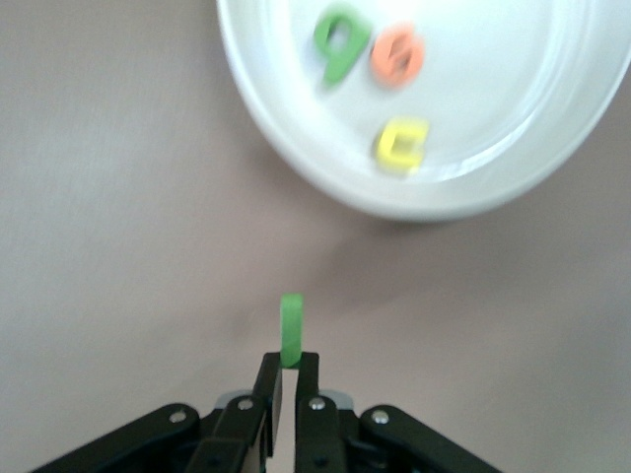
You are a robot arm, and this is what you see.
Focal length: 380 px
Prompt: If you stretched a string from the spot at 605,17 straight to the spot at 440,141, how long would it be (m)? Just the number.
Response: 0.096

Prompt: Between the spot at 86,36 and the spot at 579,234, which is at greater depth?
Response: spot at 579,234

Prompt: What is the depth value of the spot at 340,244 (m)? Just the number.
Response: 0.217

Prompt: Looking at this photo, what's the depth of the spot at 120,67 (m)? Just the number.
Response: 0.184

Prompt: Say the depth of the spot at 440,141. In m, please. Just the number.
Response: 0.204

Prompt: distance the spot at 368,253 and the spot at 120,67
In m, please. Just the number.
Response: 0.159

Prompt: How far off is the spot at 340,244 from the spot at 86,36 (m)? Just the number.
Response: 0.162

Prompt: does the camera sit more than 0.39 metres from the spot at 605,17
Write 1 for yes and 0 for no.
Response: 0

